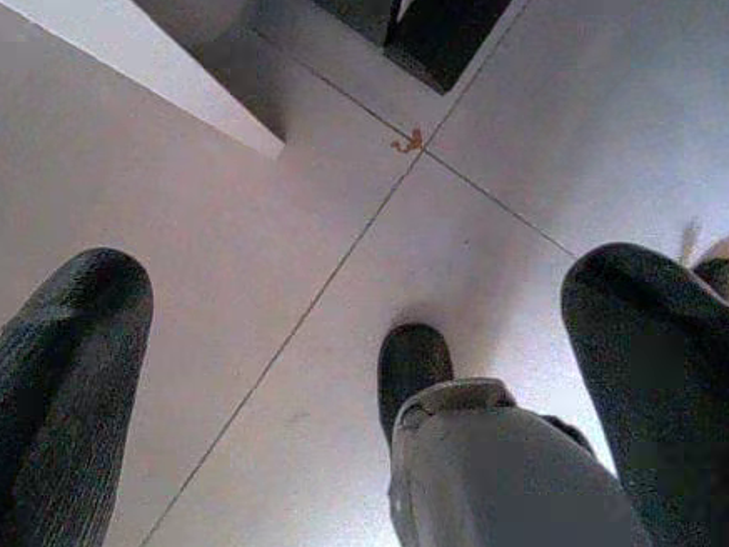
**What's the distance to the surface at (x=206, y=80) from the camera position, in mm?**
about 297 mm

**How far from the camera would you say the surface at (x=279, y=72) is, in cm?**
about 61.8 cm

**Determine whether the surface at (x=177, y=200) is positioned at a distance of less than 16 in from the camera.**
no

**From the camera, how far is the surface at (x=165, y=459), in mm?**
about 637 mm

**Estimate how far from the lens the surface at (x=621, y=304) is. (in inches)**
about 3.6 in

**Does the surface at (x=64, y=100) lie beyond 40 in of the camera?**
no

